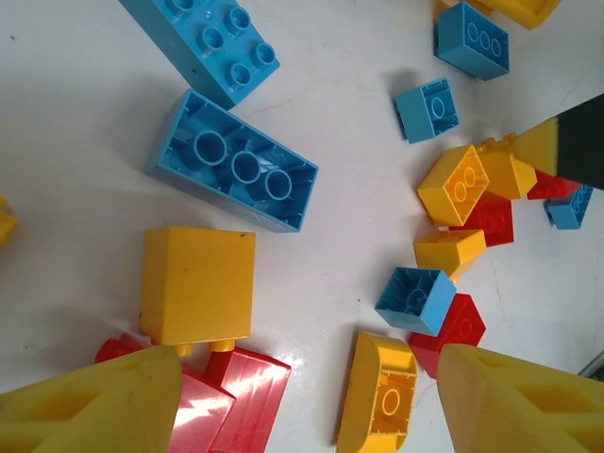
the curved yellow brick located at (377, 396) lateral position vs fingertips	37 millimeters to the right
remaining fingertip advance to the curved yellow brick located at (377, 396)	64 millimeters
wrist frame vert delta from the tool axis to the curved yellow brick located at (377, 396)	89 millimeters down
